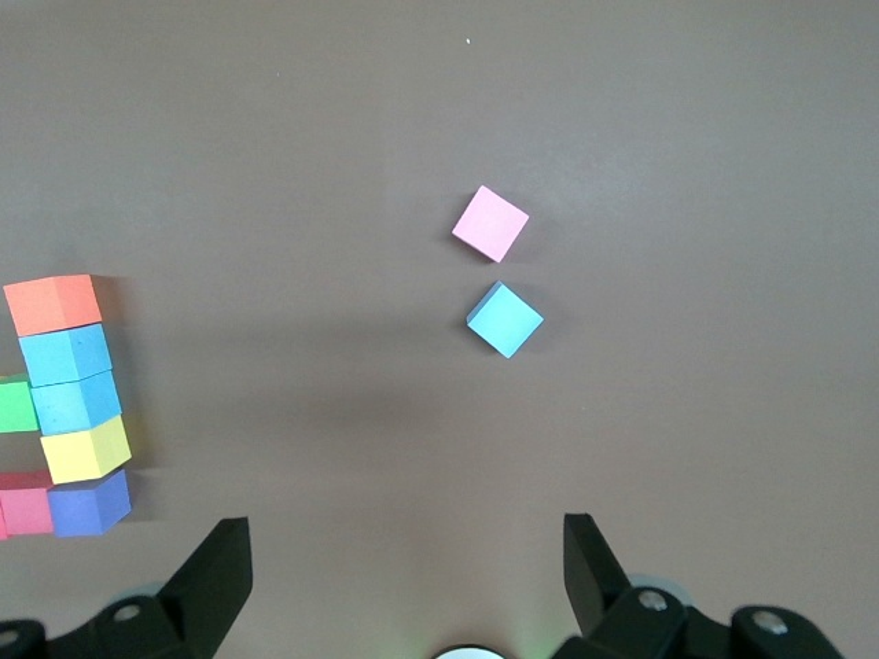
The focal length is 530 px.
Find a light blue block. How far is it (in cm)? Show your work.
Pixel: (72, 405)
Endpoints: (72, 383), (82, 428)
Span in pixels = sqrt((82 - 72)^2 + (428 - 383)^2) = 46 px
Actual span: about 5.5 cm
Depth = focal length * actual span / span in pixels = 530 * 5.5 / 46 = 63.4 cm
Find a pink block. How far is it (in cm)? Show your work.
Pixel: (489, 225)
Endpoints: (474, 248), (505, 201)
Span in pixels = sqrt((505 - 474)^2 + (248 - 201)^2) = 56 px
Actual span: about 6.0 cm
Depth = focal length * actual span / span in pixels = 530 * 6.0 / 56 = 56.8 cm
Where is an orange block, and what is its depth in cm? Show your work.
Pixel: (52, 302)
Endpoints: (48, 277), (57, 330)
Span in pixels = sqrt((57 - 48)^2 + (330 - 277)^2) = 54 px
Actual span: about 6.0 cm
Depth = focal length * actual span / span in pixels = 530 * 6.0 / 54 = 58.9 cm
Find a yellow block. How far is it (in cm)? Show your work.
Pixel: (87, 453)
Endpoints: (81, 431), (94, 478)
Span in pixels = sqrt((94 - 81)^2 + (478 - 431)^2) = 49 px
Actual span: about 5.9 cm
Depth = focal length * actual span / span in pixels = 530 * 5.9 / 49 = 63.8 cm
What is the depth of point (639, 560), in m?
0.69
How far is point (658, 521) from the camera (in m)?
0.68
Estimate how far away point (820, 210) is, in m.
0.61
